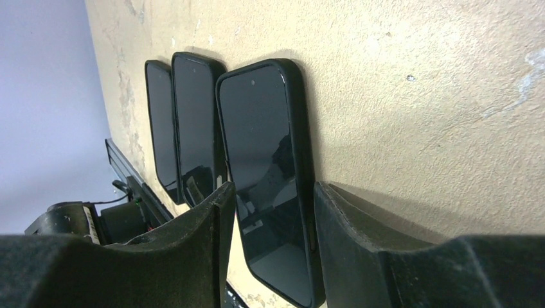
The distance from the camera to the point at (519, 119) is 3.2 inches.
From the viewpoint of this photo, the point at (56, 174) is 23.6 inches away.
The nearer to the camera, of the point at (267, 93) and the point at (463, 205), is the point at (463, 205).
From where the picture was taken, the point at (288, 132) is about 5.8 inches away.
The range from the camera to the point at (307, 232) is 6.1 inches.
